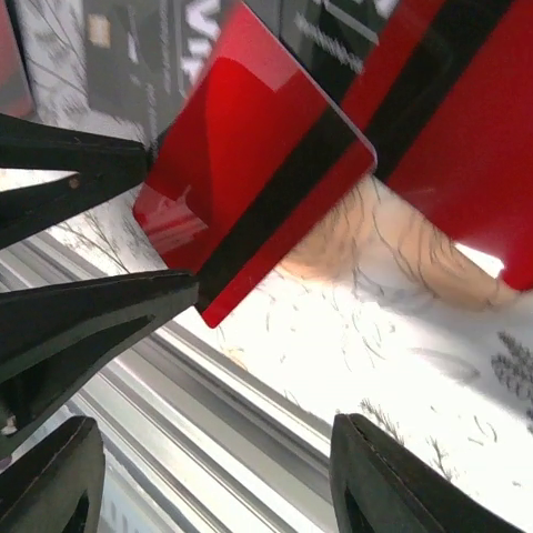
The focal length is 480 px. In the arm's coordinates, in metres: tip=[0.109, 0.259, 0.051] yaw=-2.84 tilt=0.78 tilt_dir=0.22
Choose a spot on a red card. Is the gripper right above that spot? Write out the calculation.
Red card: pixel (264, 152)
Going straight down, the gripper lands at: (349, 350)
Gap right in the picture ≈ -0.029 m
Gap up in the picture ≈ 0.050 m
Picture right, in the arm's axes = (cos(yaw), sin(yaw)) = (cos(-2.84), sin(-2.84)) = (-0.955, -0.297)
Picture up, in the arm's axes = (-sin(yaw), cos(yaw)) = (0.297, -0.955)
Move = gap right × picture right + gap up × picture up = -0.029 × (-0.955, -0.297) + 0.050 × (0.297, -0.955) = (0.043, -0.039) m
Goal = tip + move = (0.109, 0.259) + (0.043, -0.039) = (0.152, 0.220) m
Length of the move = √(0.043² + (-0.039)²) = 0.058 m
Lined up (within 0.02 m)? 0.058 ≥ 0.02, so no
